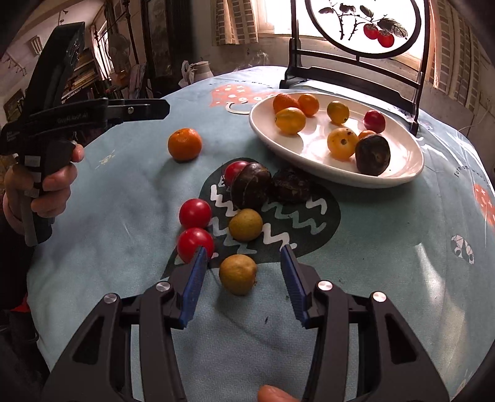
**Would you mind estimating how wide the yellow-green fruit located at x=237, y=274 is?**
Around 2.5 cm across.

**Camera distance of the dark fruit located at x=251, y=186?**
15.6 cm or so.

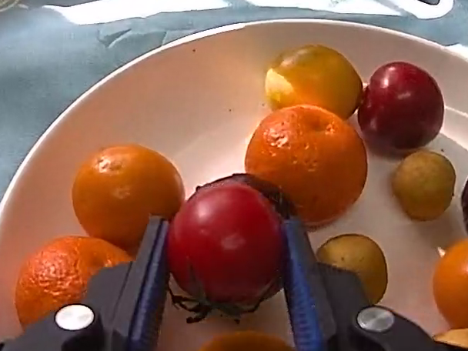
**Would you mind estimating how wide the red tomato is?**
Around 2.8 cm across.

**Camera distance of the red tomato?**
10.4 cm or so.

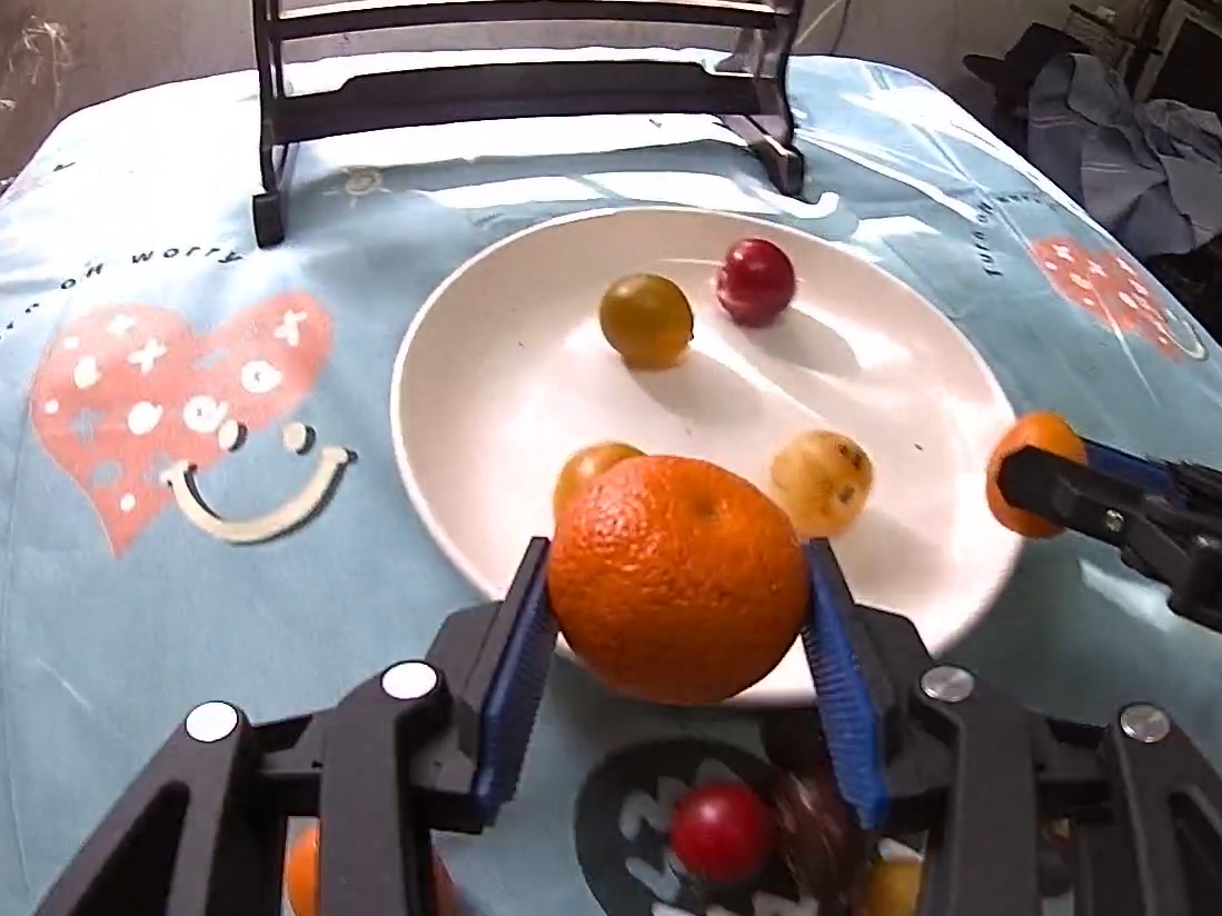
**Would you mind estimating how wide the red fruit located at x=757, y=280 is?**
Around 4.1 cm across.

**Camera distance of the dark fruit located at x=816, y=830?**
15.0 cm or so.

